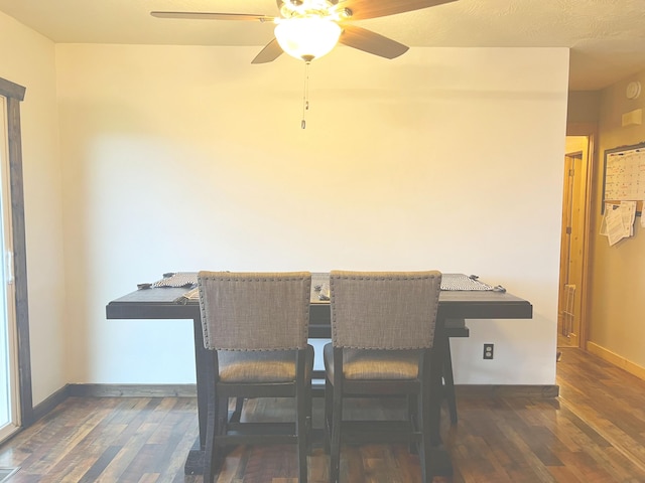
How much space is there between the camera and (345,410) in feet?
9.74

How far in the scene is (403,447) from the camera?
2504mm

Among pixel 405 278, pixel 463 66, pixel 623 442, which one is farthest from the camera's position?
pixel 463 66

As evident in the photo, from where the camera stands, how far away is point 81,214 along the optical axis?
311 cm

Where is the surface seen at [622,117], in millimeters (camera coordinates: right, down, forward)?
(2530, -1050, 3777)

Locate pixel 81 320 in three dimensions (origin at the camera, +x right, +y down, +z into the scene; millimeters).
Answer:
(-1704, 558, 3160)

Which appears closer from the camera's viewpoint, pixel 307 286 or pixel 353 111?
pixel 307 286

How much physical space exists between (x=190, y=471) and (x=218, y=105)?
7.38ft

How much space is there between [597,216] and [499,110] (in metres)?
1.84

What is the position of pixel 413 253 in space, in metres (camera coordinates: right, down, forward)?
(0.64, 0.08, 3.15)

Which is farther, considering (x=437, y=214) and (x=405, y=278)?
(x=437, y=214)

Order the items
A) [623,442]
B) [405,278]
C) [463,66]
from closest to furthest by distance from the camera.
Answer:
[405,278]
[623,442]
[463,66]

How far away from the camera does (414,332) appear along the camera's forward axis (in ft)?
6.47

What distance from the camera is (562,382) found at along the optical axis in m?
3.47

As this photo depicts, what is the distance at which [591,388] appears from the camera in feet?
11.0

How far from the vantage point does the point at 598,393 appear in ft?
10.7

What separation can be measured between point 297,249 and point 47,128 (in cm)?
184

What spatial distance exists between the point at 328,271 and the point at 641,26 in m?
2.43

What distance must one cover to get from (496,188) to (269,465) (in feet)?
7.47

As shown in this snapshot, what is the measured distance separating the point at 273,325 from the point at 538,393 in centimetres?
227

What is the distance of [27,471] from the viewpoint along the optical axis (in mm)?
2258

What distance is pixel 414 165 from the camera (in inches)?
122

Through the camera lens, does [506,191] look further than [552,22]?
Yes
